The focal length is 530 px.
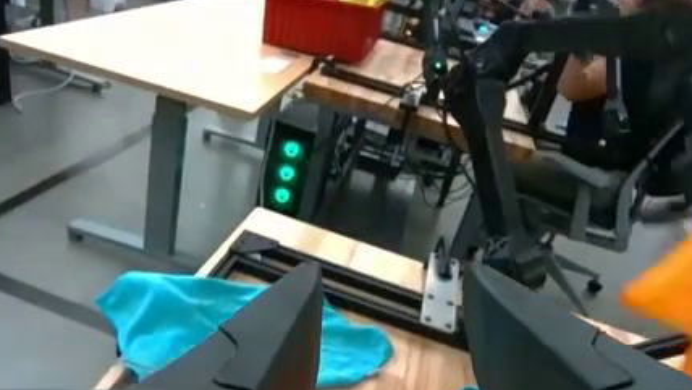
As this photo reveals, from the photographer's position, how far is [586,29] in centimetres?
56.9

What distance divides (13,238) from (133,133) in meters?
1.091

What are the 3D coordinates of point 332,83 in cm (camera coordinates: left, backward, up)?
(4.6, -176.7, 37.5)

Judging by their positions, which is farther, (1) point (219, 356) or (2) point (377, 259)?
(2) point (377, 259)

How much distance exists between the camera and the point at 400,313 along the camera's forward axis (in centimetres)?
75.4

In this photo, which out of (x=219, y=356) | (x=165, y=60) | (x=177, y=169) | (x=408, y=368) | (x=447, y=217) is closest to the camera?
(x=219, y=356)

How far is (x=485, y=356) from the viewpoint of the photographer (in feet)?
0.300

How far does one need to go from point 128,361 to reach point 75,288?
4.816 ft

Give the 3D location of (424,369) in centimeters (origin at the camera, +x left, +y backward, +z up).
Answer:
(-10.3, -68.5, -23.0)

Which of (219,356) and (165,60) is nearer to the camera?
(219,356)

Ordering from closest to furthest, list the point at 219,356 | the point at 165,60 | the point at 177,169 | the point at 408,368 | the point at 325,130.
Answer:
the point at 219,356 < the point at 408,368 < the point at 165,60 < the point at 177,169 < the point at 325,130

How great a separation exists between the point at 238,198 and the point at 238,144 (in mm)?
599

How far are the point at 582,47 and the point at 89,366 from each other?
159.6cm

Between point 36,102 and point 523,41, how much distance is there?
312.9cm

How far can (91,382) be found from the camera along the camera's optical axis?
1.535 meters

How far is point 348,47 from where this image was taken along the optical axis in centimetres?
195.8

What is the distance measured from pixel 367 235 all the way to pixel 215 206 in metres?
0.726

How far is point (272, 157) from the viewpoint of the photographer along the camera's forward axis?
7.503 ft

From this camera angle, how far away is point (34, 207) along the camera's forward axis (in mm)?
2179

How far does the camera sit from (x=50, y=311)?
1.732 m

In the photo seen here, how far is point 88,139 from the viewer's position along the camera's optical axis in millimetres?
2787

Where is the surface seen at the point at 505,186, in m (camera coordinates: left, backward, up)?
(-0.212, -0.696, 0.011)

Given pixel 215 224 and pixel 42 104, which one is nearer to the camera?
pixel 215 224
